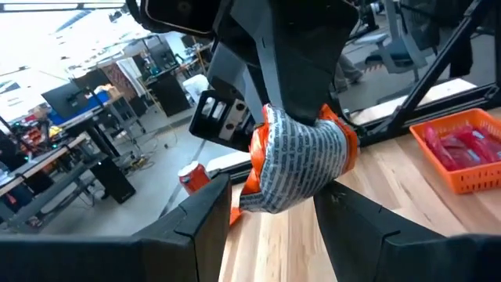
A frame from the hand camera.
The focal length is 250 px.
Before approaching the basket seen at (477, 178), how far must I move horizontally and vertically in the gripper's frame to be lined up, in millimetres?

right: 317, then down: 118

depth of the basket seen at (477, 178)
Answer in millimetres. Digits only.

364

